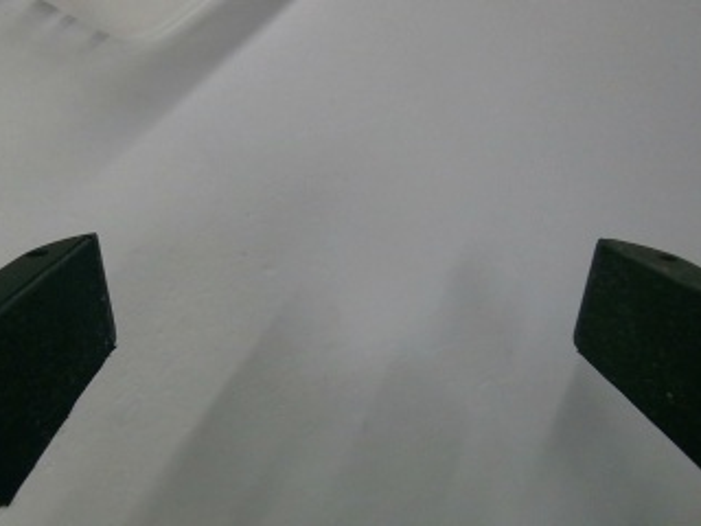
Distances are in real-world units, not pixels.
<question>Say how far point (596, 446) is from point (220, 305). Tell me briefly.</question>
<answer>Around 0.107 m.</answer>
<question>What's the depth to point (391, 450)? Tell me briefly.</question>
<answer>Close to 0.121 m.</answer>
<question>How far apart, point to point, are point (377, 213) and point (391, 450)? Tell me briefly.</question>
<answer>roughly 0.072 m</answer>
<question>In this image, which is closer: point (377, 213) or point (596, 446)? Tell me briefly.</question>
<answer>Point (596, 446).</answer>
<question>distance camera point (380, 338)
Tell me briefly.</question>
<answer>Roughly 0.135 m.</answer>
